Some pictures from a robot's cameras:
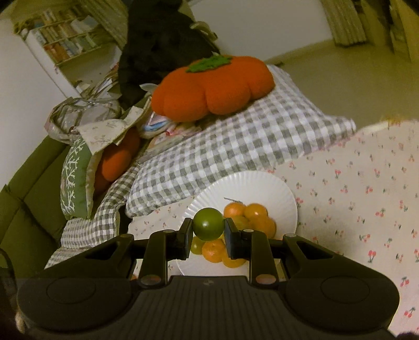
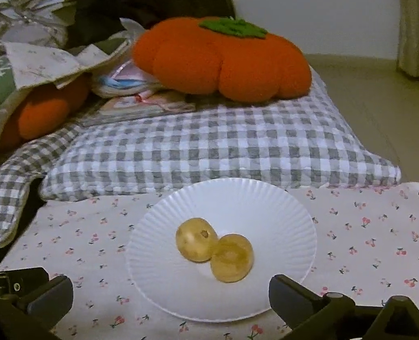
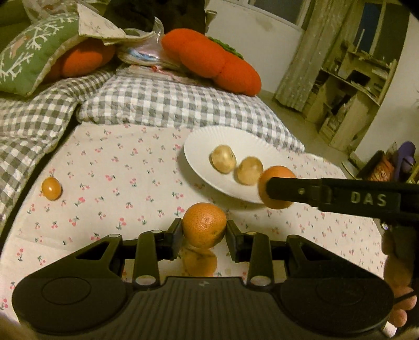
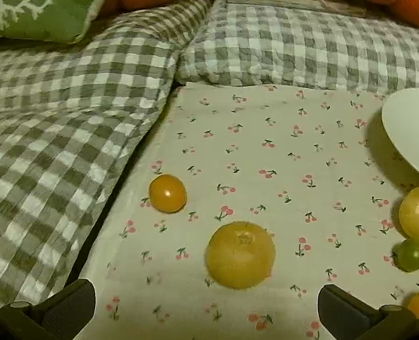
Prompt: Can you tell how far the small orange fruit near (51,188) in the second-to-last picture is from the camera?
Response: 22.1cm

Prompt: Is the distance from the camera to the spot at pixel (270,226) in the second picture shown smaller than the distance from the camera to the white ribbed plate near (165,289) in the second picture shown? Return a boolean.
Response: false

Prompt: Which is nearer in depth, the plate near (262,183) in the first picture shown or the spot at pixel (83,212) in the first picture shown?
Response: the plate near (262,183) in the first picture shown

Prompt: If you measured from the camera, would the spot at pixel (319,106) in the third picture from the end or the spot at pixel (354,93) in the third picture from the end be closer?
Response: the spot at pixel (319,106) in the third picture from the end

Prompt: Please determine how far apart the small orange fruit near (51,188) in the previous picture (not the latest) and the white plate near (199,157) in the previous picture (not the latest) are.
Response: 24.7cm

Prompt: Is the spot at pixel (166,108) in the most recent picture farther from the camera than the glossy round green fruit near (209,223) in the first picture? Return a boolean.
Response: true

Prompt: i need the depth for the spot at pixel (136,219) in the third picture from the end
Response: 42.6cm

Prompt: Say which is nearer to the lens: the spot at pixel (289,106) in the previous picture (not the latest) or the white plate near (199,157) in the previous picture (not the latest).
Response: the white plate near (199,157) in the previous picture (not the latest)

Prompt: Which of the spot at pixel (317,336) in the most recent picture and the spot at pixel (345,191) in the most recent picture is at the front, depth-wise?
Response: the spot at pixel (317,336) in the most recent picture

